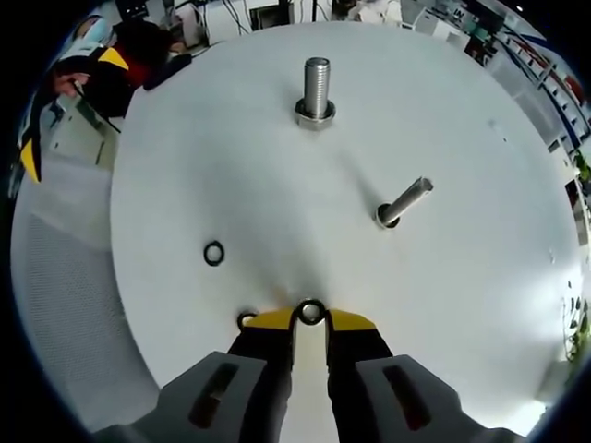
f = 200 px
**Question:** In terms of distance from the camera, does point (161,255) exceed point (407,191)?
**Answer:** Yes.

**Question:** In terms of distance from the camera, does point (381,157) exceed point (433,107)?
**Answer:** No.

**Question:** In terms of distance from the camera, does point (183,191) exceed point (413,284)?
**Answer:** Yes.

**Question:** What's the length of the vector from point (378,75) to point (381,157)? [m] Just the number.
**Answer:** 0.16

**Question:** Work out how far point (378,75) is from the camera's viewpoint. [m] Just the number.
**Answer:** 0.20

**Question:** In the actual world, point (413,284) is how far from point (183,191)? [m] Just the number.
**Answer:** 0.20

